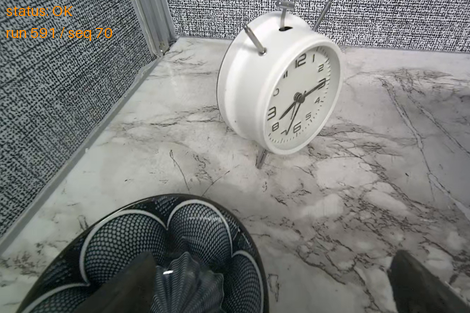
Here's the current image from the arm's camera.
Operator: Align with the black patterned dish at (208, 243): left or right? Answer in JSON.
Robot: {"value": "left"}
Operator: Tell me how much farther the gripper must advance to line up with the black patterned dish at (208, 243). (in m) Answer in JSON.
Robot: {"value_m": 0.038}
